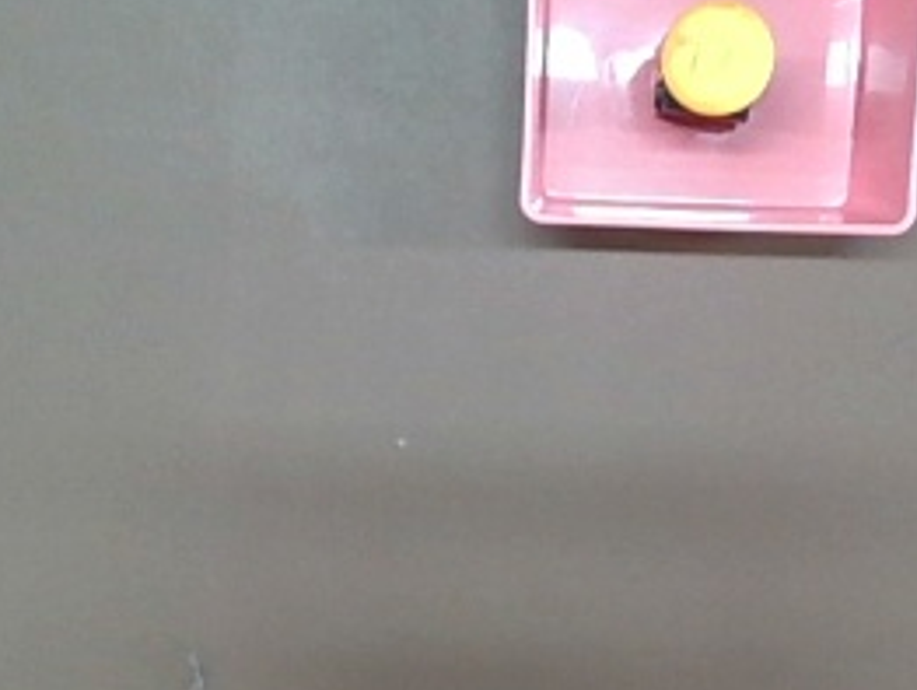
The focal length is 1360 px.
viewer distance to the yellow button: 18.4 in
the yellow button real width: 1.5 in
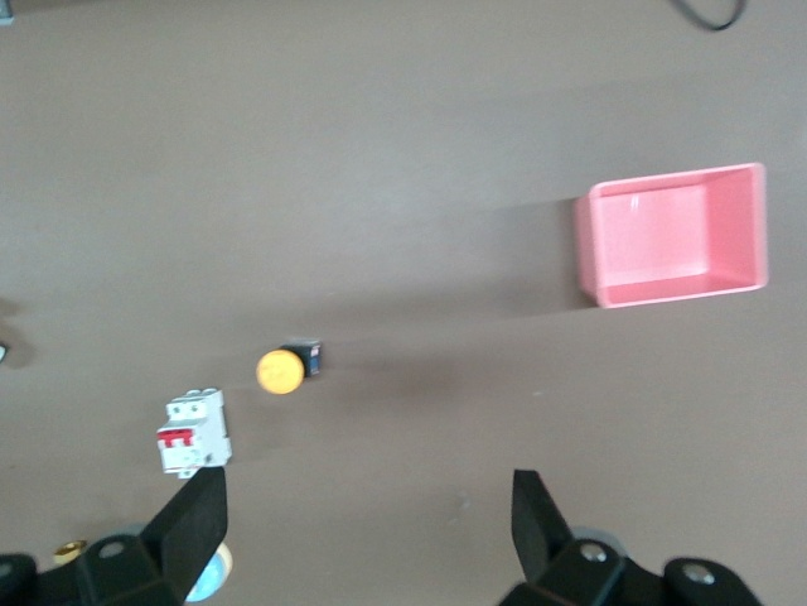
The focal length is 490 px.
viewer distance to the white circuit breaker: 17.6 in
